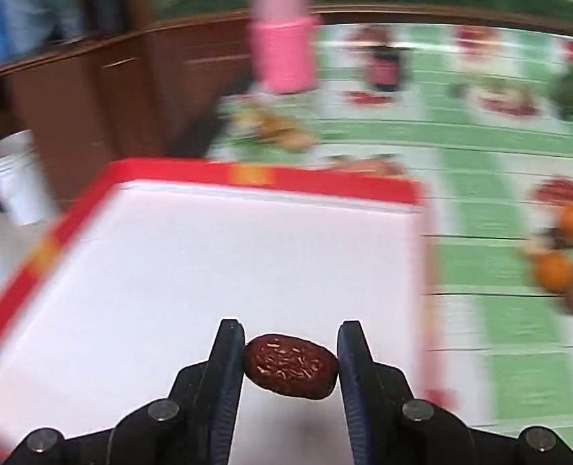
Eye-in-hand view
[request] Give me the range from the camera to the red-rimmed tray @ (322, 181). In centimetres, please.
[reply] 32 cm, roughly.
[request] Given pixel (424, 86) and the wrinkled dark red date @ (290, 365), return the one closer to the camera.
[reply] The wrinkled dark red date @ (290, 365).
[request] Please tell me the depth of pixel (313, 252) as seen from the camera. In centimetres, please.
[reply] Approximately 28 cm.
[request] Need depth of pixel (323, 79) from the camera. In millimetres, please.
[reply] Around 580 mm.
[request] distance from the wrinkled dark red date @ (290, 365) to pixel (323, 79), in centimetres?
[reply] Best guess: 54 cm.
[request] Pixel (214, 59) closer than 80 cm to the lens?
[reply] no
